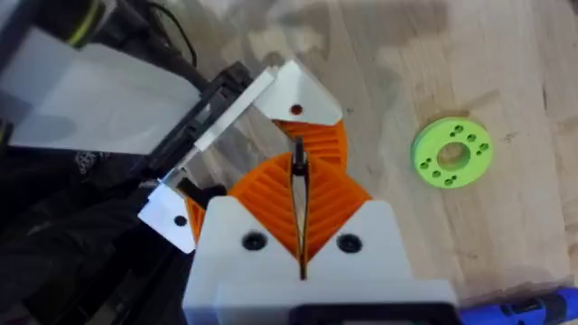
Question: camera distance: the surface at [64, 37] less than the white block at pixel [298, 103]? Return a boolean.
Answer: true

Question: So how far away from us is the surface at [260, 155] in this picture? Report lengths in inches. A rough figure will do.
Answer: 17 in

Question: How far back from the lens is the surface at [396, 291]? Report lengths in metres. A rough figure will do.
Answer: 0.09 m

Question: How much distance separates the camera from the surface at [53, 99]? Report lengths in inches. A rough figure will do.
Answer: 6 in

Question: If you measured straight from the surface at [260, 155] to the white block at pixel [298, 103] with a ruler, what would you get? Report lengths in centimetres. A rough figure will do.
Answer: 22 cm

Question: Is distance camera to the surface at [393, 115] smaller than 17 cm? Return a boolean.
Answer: false

